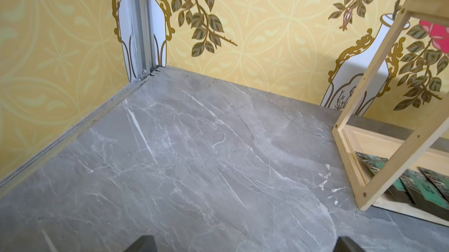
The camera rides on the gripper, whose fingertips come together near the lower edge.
**Question:** I need to center on the green tea packet near (429, 200). Shift left or right?
**Answer:** Right.

**Question:** how far away is the green tea packet near (429, 200) from the camera in this shot
**Answer:** 0.26m.

